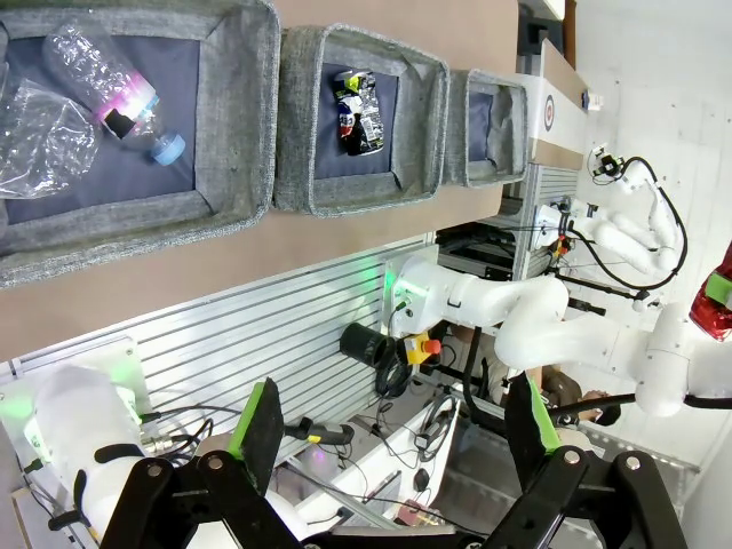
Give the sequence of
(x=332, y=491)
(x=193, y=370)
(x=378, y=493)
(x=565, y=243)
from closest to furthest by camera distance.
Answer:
(x=193, y=370) → (x=332, y=491) → (x=378, y=493) → (x=565, y=243)

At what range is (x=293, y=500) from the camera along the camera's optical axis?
789mm

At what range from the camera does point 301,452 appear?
0.91m

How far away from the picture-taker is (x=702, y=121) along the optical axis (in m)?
2.36

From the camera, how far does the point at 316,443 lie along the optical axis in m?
0.92

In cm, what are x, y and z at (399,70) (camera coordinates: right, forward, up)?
(4.5, 58.3, 32.6)

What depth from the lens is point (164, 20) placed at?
304mm

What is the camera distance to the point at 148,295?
39.9cm

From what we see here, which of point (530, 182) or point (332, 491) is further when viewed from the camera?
point (530, 182)

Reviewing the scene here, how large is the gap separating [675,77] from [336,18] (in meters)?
3.42

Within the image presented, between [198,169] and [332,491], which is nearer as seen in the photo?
[198,169]

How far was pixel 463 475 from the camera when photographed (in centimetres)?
313.8

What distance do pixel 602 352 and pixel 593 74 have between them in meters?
3.18

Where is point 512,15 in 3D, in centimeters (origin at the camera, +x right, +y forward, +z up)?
(36.0, 85.7, 67.4)

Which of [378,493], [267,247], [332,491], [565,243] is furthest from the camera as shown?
[565,243]

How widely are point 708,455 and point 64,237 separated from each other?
14.517 ft

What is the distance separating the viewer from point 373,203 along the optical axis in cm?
57.5

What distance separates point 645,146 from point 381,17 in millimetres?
3190

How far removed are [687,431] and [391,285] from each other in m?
3.59

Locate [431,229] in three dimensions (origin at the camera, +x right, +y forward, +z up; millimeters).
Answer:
(121, 813, 104)

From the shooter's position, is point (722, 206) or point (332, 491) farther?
point (722, 206)

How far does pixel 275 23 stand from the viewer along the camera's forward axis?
1.058 feet

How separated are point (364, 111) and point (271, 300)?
373 millimetres
